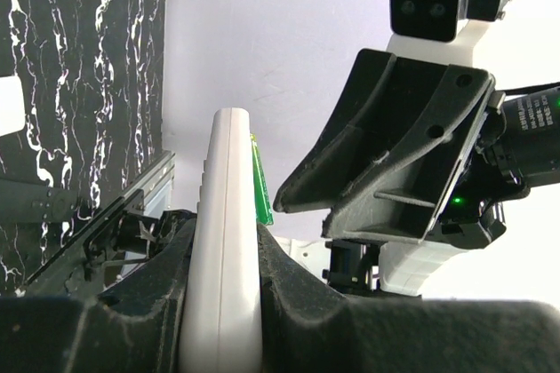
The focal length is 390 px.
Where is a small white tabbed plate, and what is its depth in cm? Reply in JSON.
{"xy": [4, 87], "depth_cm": 32.9}
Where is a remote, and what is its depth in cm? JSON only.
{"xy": [7, 201], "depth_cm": 34.0}
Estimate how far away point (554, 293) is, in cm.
83.4
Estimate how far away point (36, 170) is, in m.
0.396
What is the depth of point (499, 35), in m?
0.656
